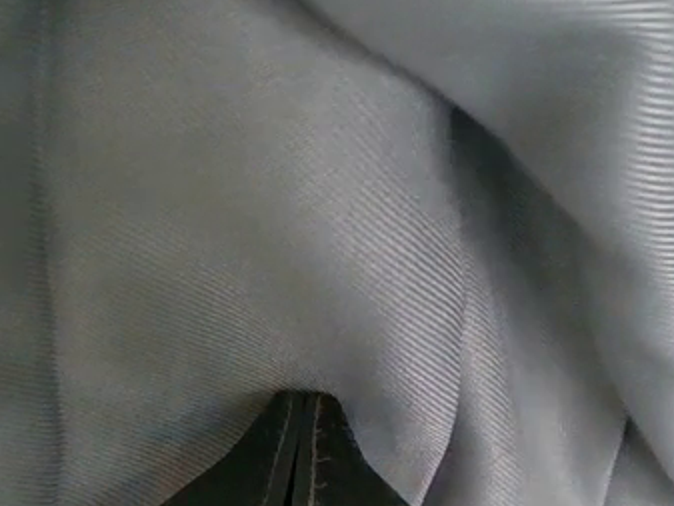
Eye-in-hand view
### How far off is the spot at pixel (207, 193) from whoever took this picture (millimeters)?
109

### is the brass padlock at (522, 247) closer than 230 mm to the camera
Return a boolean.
no brass padlock in this image

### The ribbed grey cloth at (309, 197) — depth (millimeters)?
109

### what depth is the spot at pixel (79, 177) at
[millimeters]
108

